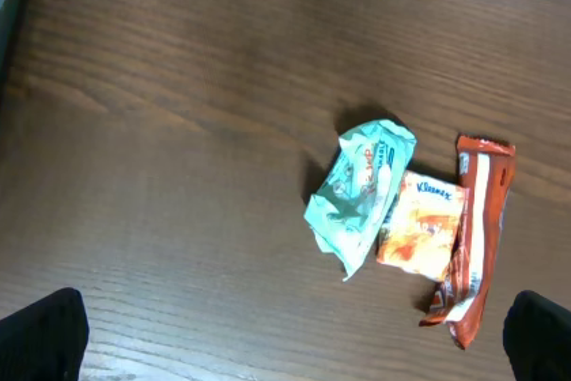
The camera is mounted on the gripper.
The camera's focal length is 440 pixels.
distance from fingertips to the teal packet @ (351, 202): 8.9 inches
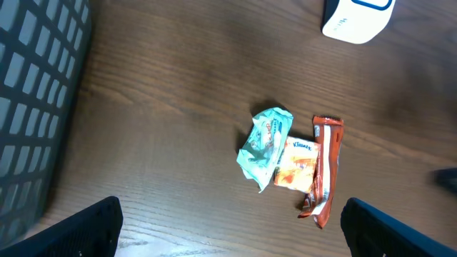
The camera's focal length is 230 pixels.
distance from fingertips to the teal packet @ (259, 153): 8.8 inches
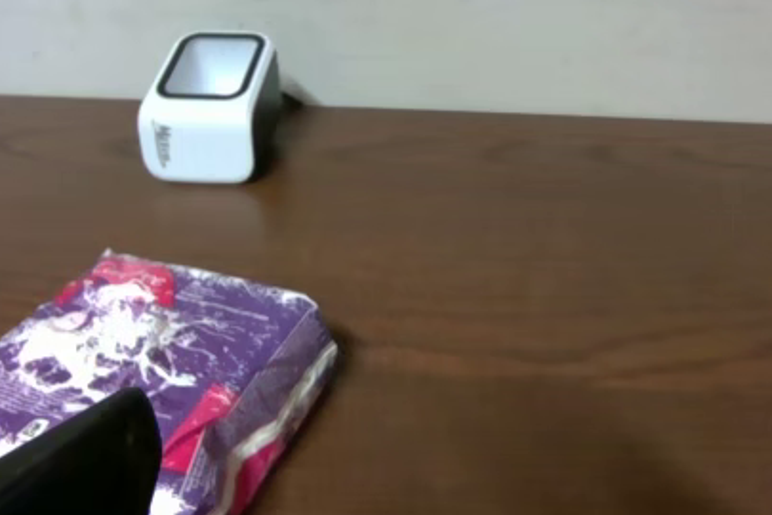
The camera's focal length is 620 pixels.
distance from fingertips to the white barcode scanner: 16.7 inches
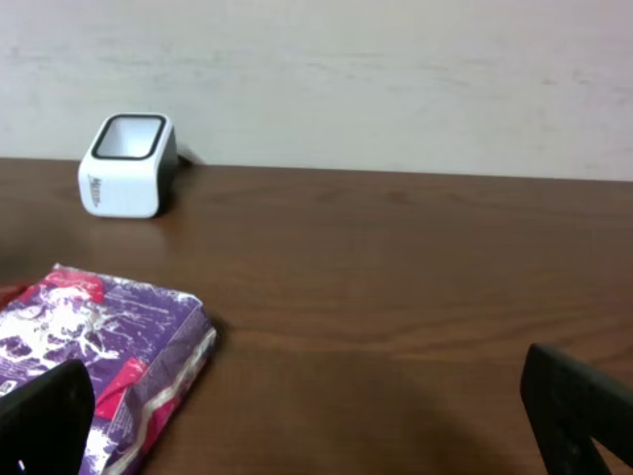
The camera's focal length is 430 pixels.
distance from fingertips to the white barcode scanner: 16.6 inches
